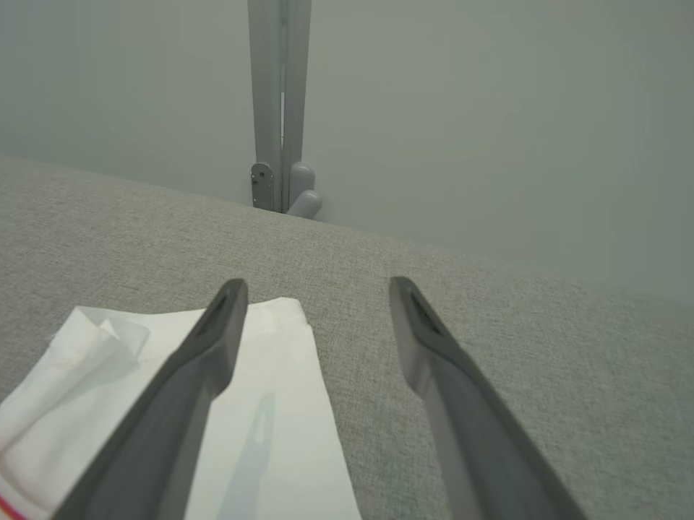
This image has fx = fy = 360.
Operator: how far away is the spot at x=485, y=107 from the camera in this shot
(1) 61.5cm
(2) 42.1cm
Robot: 2
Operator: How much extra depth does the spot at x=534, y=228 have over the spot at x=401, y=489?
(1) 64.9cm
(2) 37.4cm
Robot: 2
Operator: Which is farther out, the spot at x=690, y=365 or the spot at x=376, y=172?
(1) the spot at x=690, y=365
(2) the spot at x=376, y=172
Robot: 2
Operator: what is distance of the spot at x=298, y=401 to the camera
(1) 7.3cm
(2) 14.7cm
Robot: 2
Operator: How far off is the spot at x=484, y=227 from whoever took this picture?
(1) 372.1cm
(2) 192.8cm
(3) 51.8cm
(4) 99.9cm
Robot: 3
